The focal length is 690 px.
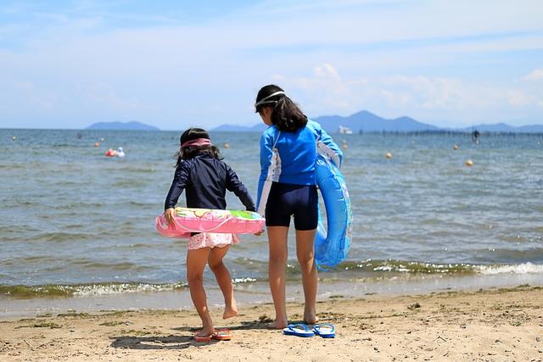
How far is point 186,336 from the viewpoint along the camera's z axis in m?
5.67

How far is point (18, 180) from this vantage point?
21141 millimetres

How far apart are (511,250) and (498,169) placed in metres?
22.6

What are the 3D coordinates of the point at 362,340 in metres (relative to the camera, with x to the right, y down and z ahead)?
(0.68, 1.18, 5.14)

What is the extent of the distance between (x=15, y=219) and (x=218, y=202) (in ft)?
30.0

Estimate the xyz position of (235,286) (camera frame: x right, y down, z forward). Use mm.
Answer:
(-468, 1365, 8969)

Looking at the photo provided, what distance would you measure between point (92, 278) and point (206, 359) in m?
4.88

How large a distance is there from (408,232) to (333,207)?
7587 mm

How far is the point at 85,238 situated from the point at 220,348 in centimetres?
717

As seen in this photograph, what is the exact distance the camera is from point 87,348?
16.9ft

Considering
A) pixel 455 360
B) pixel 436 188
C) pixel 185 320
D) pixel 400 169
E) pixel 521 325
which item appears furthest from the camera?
pixel 400 169

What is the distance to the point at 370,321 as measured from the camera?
6.09 metres

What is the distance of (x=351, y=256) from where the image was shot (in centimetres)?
1082

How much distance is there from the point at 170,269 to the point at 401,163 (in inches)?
1207

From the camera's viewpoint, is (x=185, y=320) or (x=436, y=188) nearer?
(x=185, y=320)

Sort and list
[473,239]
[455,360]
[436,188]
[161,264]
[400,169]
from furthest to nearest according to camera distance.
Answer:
[400,169]
[436,188]
[473,239]
[161,264]
[455,360]

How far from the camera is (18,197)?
16.6m

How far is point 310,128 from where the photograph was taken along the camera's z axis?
546 centimetres

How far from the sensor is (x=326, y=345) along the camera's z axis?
5000 mm

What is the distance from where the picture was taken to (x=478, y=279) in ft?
31.6

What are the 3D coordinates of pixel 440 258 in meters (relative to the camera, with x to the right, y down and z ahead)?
(2.66, 1.23, 10.88)

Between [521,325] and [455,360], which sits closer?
[455,360]

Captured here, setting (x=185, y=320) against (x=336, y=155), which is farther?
(x=185, y=320)
